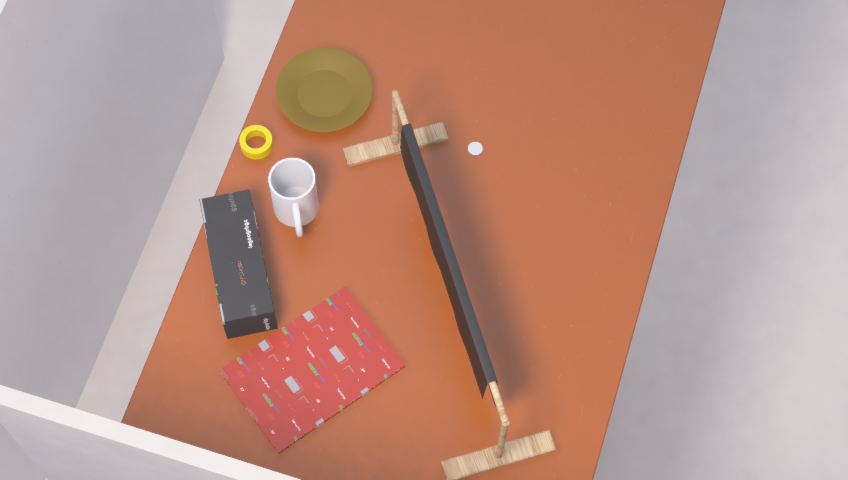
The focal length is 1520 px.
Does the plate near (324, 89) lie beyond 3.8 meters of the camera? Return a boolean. false
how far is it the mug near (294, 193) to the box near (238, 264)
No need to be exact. The mug near (294, 193) and the box near (238, 264) are 0.2 meters apart.
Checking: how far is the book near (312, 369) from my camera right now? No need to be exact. The book near (312, 369) lies at roughly 2.2 meters from the camera.
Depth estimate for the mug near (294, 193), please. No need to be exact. The camera is separated from the mug near (294, 193) by 2.3 meters.
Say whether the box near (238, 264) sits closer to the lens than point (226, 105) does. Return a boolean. true
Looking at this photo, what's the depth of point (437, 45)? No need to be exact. From the lens, point (437, 45) is about 2.4 meters away.
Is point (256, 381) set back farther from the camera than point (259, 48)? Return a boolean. false
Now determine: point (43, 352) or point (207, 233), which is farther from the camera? For point (43, 352) versus point (207, 233), the deeper object is point (43, 352).
